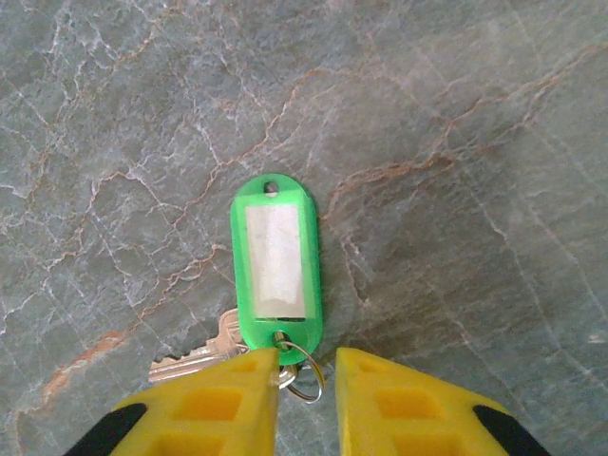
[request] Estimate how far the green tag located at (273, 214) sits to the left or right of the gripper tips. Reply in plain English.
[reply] My estimate is 0.3 inches to the left.
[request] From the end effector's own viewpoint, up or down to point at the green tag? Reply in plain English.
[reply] Go up.
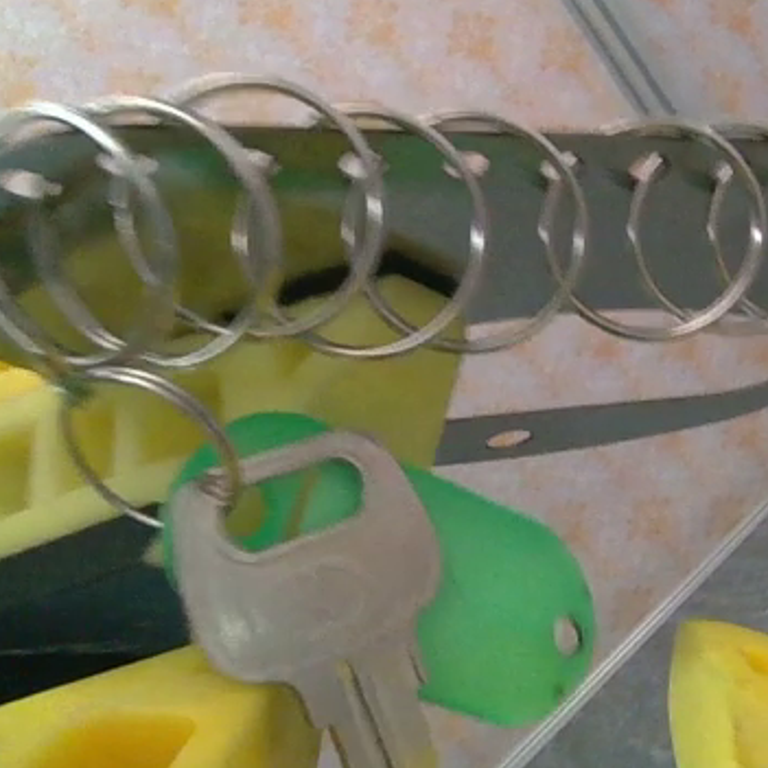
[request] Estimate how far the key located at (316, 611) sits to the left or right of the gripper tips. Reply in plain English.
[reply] My estimate is 0.7 inches to the left.
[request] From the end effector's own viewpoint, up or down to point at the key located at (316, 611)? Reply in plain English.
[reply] Go up.
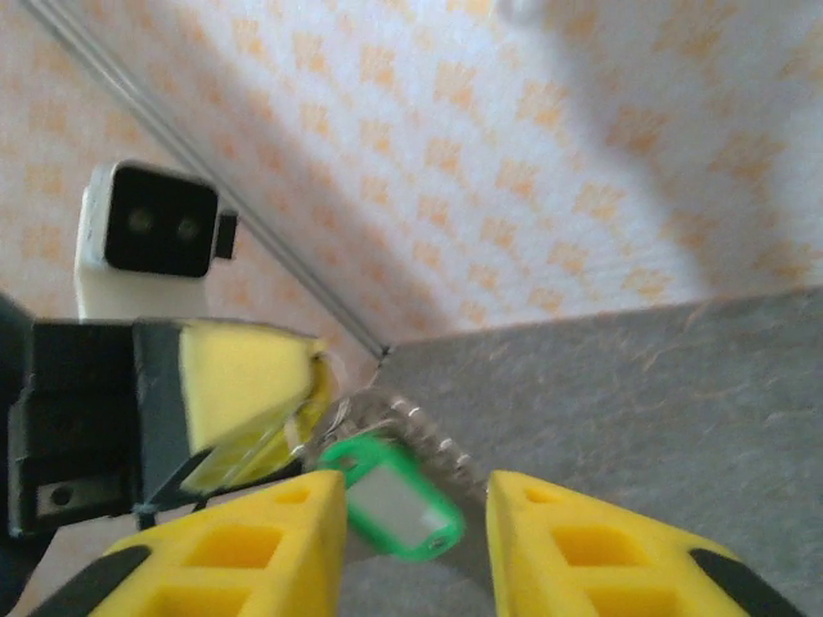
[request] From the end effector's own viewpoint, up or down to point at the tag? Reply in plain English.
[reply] Go down.
